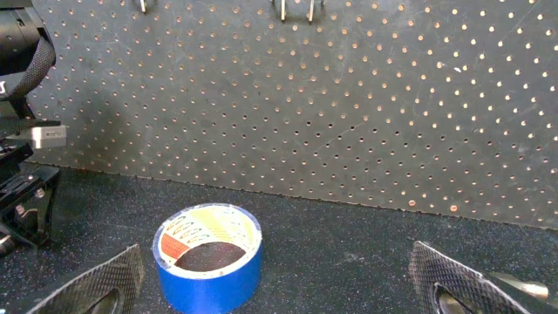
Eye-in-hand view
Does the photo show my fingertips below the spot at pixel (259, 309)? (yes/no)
no
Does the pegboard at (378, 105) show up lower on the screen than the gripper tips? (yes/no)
no
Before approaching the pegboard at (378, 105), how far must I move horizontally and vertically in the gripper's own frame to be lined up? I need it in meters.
right by 0.108, then down by 0.023
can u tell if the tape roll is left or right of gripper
left
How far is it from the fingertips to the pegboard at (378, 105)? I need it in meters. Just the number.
0.260
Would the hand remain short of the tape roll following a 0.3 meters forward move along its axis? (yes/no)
no
